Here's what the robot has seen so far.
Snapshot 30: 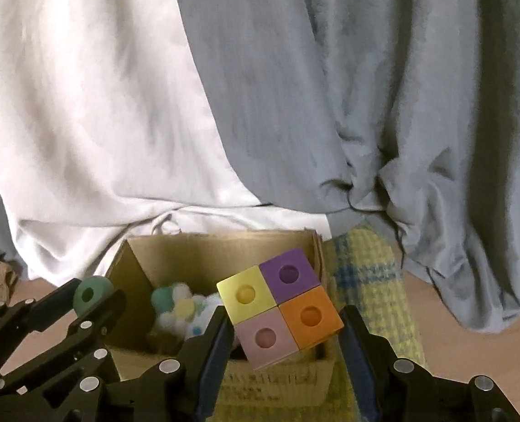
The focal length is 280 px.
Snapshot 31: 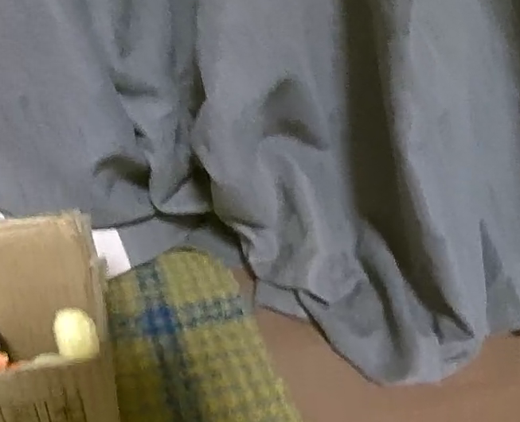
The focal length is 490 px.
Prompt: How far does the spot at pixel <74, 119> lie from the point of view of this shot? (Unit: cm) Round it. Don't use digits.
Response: thirty-nine centimetres

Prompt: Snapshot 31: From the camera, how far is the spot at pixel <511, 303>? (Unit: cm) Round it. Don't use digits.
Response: forty-seven centimetres

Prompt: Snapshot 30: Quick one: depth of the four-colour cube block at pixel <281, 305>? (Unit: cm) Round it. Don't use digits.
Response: eleven centimetres

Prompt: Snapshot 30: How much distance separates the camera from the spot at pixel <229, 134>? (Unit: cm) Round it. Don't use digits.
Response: forty-two centimetres

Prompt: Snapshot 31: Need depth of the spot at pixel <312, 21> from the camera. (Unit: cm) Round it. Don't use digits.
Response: forty-five centimetres

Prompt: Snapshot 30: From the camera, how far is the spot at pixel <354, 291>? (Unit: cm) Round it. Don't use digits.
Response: thirty-nine centimetres

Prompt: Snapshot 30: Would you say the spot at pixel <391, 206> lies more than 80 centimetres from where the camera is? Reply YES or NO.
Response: NO

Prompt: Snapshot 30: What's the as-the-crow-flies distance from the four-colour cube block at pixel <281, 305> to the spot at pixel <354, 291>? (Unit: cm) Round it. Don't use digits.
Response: thirty-three centimetres

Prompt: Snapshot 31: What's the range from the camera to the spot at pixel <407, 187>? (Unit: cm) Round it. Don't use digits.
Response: thirty-nine centimetres

